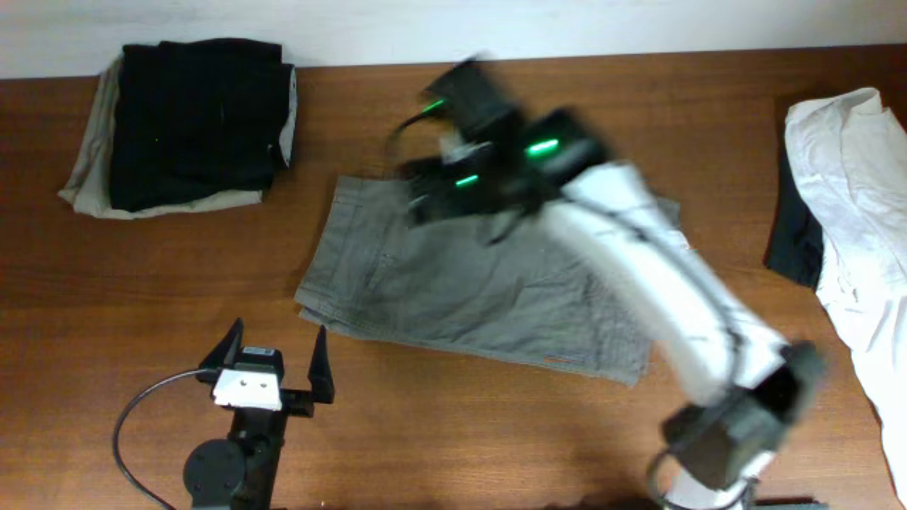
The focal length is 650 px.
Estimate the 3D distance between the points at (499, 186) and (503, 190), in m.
0.005
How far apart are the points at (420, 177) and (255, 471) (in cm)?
32.8
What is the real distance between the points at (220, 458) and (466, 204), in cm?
33.4
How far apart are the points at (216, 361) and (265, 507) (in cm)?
16.4
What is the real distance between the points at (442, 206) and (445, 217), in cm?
1.2
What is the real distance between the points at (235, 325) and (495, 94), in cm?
42.0
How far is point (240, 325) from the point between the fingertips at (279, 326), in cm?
4.7
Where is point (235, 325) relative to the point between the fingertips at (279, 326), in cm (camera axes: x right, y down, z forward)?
-4.8, -0.3, -1.3
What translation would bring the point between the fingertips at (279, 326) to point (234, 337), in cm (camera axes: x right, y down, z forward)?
-5.2, 1.3, -0.5
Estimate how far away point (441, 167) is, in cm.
64.2
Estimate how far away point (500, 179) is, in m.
0.483
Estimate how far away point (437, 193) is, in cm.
64.0
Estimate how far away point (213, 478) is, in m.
0.589
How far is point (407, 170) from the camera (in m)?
0.652
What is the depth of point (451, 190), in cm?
64.5
